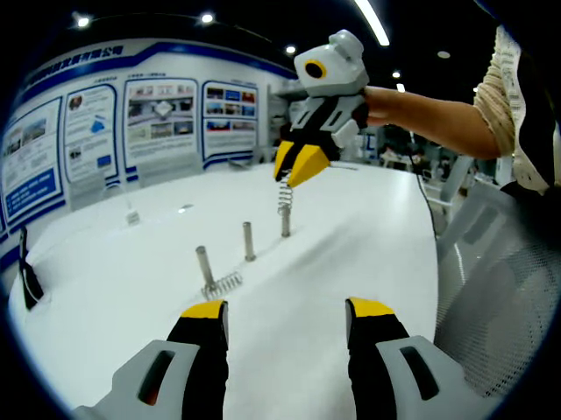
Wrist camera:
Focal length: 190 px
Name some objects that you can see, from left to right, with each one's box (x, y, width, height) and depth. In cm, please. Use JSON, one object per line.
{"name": "blue white poster", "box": [124, 79, 73, 89], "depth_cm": 154.9}
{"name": "gray mesh chair", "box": [137, 153, 65, 34], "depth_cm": 84.5}
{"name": "metal rod", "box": [195, 246, 21, 42], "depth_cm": 18.3}
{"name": "blue white poster", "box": [202, 81, 56, 79], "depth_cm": 218.7}
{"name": "metal rod", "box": [243, 221, 13, 41], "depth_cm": 26.1}
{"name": "metal rod", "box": [280, 206, 10, 31], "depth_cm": 31.3}

